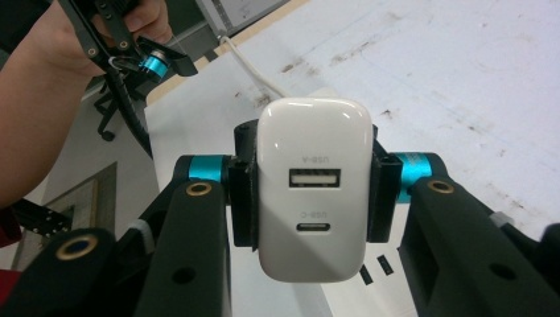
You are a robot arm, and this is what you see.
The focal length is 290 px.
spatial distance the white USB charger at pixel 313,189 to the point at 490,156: 0.225 m.
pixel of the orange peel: Not in this picture.
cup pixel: Cup not visible.
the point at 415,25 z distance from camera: 0.356 m.
